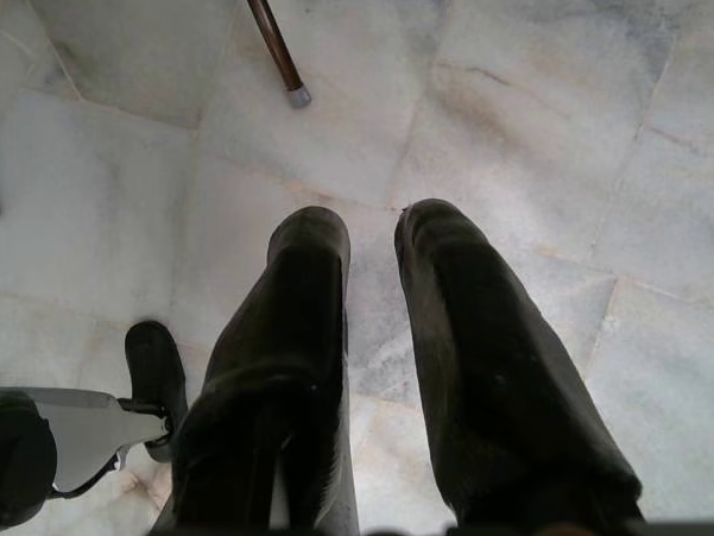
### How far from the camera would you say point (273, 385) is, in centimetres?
Roughly 9.0 centimetres from the viewpoint.

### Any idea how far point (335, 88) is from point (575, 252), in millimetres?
About 393 millimetres apart.

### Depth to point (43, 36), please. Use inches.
Close to 25.9 inches.

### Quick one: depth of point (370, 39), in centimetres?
Roughly 63.7 centimetres from the viewpoint.

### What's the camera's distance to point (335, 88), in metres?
0.642 metres.

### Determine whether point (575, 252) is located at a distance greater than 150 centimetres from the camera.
No.

